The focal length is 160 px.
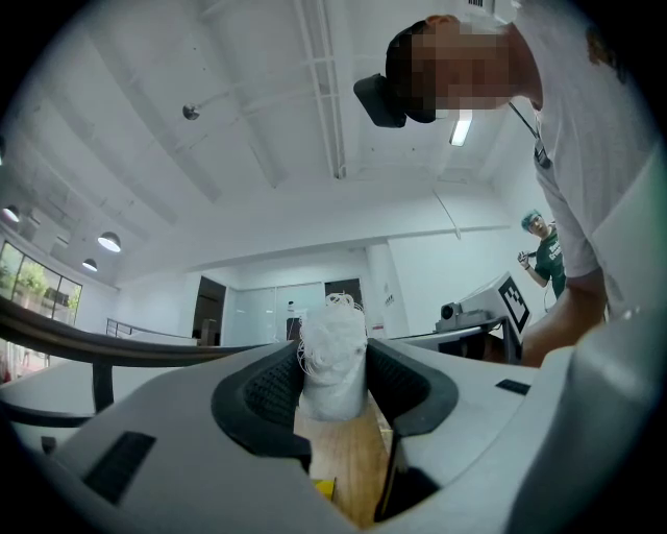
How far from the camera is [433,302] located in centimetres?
177.3

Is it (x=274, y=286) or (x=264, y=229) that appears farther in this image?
(x=274, y=286)

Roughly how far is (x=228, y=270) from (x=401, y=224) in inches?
171.64

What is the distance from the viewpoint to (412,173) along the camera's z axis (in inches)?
103.26

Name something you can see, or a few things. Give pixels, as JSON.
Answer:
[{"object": "white frayed roll", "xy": [335, 359]}]

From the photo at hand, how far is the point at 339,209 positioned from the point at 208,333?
2.782m

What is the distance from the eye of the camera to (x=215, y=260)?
93.76 inches

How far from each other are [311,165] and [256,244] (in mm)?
1775

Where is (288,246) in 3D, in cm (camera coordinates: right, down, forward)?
(-69.9, -28.3, 228.8)

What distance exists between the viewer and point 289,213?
8.374 feet

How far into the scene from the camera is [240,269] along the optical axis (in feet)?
14.567

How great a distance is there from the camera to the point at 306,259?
4.426 metres

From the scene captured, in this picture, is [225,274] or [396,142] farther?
[225,274]

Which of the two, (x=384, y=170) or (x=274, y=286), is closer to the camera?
(x=384, y=170)

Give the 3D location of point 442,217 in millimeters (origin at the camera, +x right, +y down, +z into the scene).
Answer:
(1737, -780, 2205)

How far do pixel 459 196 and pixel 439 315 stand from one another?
7.460 ft

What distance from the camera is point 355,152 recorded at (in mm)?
2308

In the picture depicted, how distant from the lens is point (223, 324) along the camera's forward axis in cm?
345.1
